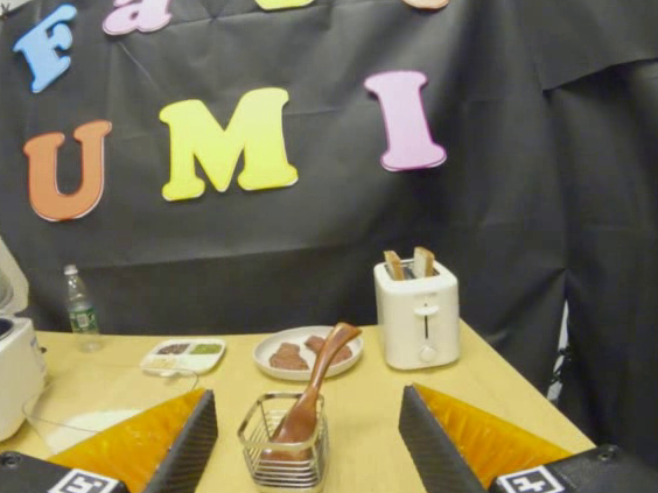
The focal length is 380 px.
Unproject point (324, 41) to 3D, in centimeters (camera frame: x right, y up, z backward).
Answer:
(-0.2, 66.7, -92.5)

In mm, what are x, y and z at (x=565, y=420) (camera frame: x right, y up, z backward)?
(307, -249, -358)

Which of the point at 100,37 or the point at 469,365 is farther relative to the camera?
the point at 100,37

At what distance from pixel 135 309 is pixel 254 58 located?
0.880 metres

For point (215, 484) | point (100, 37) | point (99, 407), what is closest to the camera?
point (215, 484)

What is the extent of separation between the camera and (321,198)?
95.1 centimetres

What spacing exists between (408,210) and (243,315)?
1.767 ft

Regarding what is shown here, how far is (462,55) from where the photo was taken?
2.928 feet

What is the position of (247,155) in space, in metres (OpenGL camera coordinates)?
(-0.212, 0.274, -0.947)

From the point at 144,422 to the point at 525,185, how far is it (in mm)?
1050

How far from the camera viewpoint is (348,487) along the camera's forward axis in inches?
12.69

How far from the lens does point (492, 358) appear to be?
22.99 inches

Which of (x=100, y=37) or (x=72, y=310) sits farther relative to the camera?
(x=100, y=37)

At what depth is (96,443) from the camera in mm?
88

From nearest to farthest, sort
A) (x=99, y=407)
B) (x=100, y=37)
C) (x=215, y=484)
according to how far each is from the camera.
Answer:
(x=215, y=484) < (x=99, y=407) < (x=100, y=37)

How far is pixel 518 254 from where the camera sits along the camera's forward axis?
949 millimetres

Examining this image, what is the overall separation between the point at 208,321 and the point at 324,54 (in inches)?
35.55

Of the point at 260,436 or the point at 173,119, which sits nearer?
the point at 260,436

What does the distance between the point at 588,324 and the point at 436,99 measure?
816 millimetres

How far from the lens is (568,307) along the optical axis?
0.922 meters

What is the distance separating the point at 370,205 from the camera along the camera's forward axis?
37.53 inches

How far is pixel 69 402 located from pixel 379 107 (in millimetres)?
1036

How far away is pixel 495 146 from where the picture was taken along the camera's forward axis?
0.925 metres
